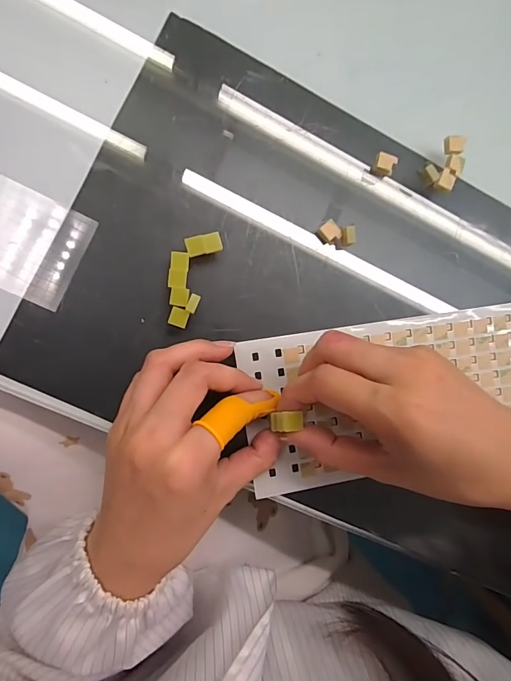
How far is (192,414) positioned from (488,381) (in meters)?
0.201

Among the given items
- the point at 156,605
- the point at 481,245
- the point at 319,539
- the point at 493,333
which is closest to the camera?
the point at 156,605

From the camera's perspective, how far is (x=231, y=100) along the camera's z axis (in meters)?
0.904

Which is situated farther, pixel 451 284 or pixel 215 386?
pixel 451 284

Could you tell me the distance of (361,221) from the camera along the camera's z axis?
3.387 feet

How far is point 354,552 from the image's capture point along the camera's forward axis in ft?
1.430

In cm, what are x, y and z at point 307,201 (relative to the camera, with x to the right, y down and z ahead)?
(13.8, -37.4, 107.5)

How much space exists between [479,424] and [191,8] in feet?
3.891

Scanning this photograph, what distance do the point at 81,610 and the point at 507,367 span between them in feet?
0.974

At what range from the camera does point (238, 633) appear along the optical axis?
235mm

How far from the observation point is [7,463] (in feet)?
0.819

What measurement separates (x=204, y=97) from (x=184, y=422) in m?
0.910

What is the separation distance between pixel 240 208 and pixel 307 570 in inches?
28.35

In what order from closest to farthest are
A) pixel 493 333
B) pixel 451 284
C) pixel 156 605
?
pixel 156 605 → pixel 493 333 → pixel 451 284

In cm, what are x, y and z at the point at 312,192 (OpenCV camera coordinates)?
(15.0, -39.1, 105.7)

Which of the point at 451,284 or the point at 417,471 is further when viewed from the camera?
the point at 451,284

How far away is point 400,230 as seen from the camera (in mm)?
987

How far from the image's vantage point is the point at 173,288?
227 millimetres

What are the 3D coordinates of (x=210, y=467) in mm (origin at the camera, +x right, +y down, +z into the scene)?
(-22, 61, 185)

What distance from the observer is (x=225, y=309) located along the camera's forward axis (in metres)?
0.241

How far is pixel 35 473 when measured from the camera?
253 millimetres

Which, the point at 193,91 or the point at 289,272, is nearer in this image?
the point at 289,272

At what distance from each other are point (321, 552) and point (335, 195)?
880mm
